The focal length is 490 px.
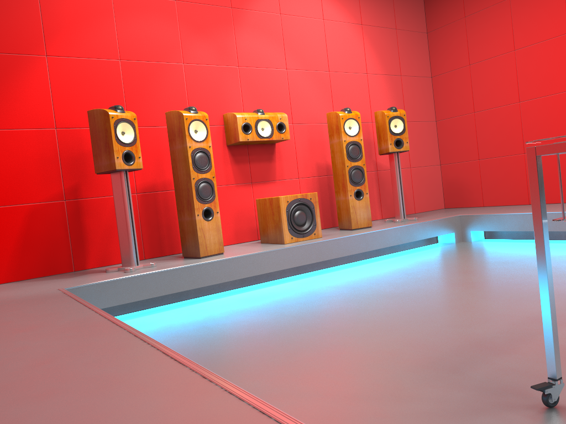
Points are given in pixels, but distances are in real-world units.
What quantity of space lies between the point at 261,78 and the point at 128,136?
1.58 metres

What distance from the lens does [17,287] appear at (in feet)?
9.53

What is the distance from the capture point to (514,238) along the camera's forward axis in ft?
14.1

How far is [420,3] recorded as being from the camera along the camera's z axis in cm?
550

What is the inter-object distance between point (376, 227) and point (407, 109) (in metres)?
1.74

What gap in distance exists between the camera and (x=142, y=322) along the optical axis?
2.74 metres

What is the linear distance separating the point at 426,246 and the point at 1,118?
353cm

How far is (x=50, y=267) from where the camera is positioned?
334 cm

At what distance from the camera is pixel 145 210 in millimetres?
3706

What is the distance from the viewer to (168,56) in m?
3.84

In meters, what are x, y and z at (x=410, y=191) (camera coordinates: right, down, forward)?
(1.39, -0.22, 5.31)

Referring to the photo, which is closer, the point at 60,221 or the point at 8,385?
the point at 8,385

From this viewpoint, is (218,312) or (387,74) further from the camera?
(387,74)

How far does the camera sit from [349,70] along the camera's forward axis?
4876mm

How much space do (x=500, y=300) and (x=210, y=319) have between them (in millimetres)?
1466

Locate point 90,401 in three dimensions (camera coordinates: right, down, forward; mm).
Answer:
(-393, 388, 1001)

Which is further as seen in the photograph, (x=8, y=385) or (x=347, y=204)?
(x=347, y=204)

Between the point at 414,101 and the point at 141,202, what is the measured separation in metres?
3.24

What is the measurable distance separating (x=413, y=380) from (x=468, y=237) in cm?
321

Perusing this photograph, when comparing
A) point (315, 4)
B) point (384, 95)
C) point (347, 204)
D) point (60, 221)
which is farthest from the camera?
point (384, 95)

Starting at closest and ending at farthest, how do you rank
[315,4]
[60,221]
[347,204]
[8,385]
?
1. [8,385]
2. [60,221]
3. [347,204]
4. [315,4]

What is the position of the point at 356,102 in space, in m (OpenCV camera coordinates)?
(0.73, -1.09, 4.92)

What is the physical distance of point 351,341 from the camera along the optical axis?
6.53 feet
